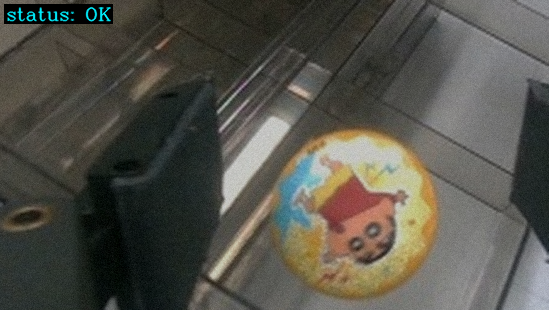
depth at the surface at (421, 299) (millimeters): 212
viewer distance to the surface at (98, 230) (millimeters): 82
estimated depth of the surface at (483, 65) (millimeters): 288
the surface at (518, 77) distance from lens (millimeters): 284
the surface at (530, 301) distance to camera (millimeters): 212
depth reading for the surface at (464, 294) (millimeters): 213
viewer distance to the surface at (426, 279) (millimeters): 217
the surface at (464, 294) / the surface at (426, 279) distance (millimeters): 17
